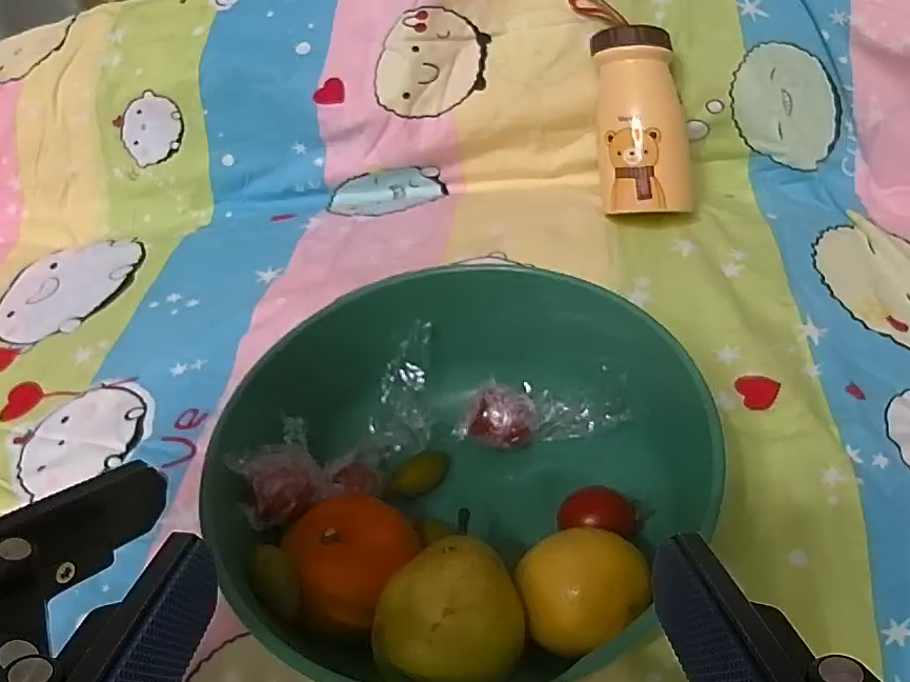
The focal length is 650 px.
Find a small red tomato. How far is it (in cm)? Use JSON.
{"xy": [597, 508], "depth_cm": 27.0}
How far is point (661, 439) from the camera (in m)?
0.28
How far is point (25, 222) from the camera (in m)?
0.60
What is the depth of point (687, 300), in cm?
39.1
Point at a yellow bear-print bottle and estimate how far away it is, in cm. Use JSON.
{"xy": [642, 129], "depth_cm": 41.6}
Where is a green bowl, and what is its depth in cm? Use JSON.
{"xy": [695, 423], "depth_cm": 24.0}
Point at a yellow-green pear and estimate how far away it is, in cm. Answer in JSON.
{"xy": [448, 612], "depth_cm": 20.1}
